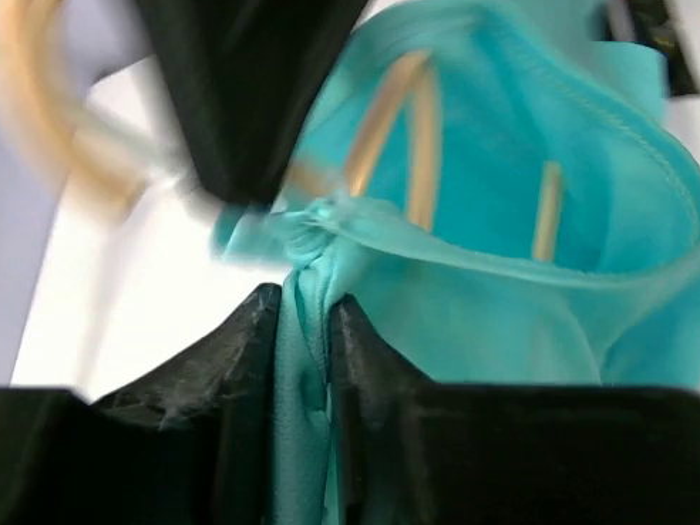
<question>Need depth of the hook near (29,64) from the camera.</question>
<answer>99 millimetres</answer>
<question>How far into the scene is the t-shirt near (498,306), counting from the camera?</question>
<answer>179 millimetres</answer>
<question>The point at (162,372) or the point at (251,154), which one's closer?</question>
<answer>the point at (162,372)</answer>
